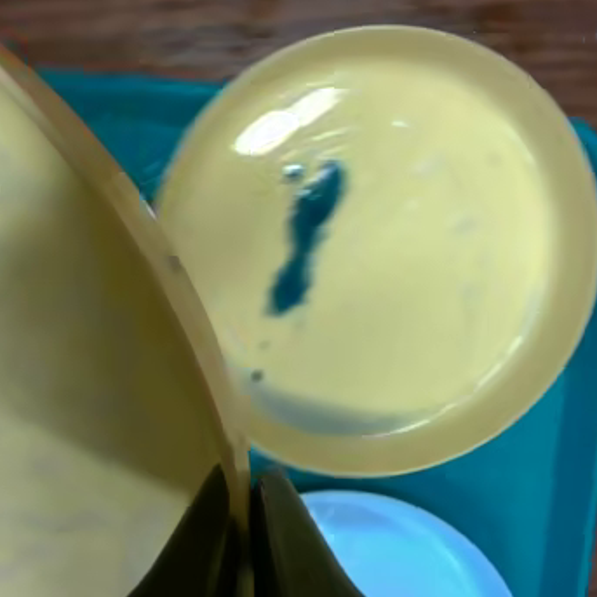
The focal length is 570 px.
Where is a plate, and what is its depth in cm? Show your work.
Position in the image: (380, 213)
Endpoints: (310, 39), (478, 442)
Size in the image = √((478 − 310)² + (442 − 39)²) = 437 px
Actual size ≈ 18.4 cm
Depth = focal length × actual size ÷ size in the image = 570 × 18.4 ÷ 437 = 24.0 cm
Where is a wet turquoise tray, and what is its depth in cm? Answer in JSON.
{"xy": [516, 493], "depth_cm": 27.4}
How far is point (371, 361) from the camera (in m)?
0.257
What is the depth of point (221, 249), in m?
0.242
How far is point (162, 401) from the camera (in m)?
0.096
